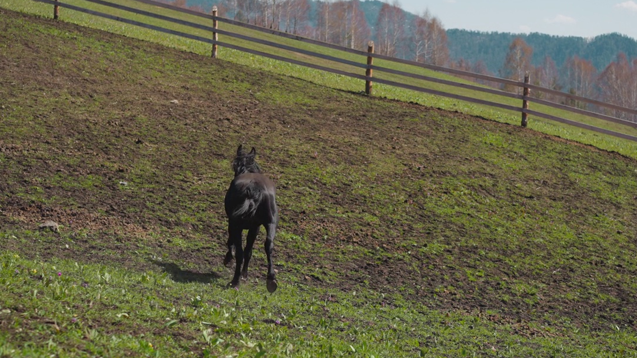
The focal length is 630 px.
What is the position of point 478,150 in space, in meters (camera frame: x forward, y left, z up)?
(17.07, -4.37, 0.78)

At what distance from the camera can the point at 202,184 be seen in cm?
1282

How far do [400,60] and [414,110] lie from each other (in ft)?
7.72

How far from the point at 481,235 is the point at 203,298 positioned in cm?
657

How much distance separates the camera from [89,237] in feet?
32.6

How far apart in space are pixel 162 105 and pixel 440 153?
7.46 m

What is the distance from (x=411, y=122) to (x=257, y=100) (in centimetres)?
460

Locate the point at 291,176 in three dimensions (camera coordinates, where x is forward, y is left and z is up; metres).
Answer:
(13.82, 0.59, 0.04)

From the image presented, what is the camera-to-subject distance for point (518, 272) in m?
11.0

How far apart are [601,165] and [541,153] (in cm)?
171

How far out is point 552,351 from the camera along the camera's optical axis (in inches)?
318

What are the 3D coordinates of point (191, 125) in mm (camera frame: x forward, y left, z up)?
(15885, 3177, 1349)

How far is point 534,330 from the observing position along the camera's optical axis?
8849mm

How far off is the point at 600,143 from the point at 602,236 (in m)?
9.12

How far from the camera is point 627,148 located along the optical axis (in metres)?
21.6

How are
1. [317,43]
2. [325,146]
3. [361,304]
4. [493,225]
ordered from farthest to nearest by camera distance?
[317,43], [325,146], [493,225], [361,304]

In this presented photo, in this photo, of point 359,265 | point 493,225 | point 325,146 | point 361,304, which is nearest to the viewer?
point 361,304

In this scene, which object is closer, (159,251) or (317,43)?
(159,251)

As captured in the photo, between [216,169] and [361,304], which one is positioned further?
[216,169]

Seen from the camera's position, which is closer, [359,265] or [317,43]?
[359,265]

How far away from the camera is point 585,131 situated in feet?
107

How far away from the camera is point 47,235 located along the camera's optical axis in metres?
9.75

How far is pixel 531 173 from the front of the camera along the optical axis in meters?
16.1
